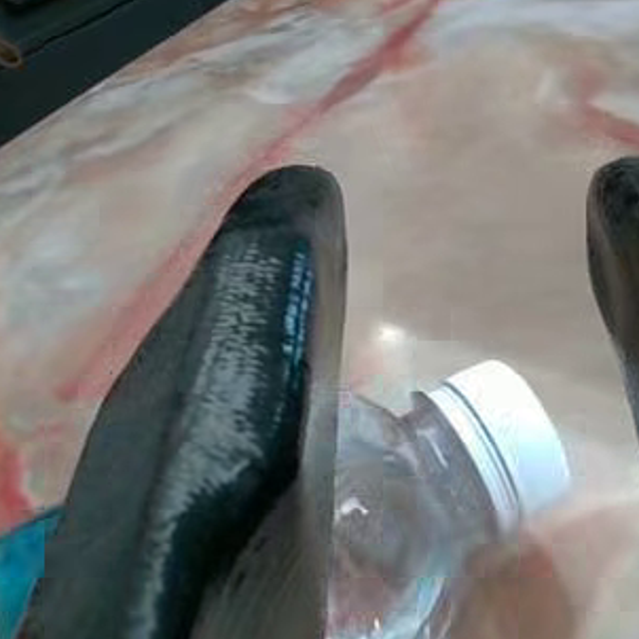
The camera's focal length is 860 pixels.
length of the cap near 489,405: 27 mm
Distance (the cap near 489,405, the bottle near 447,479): 15 mm
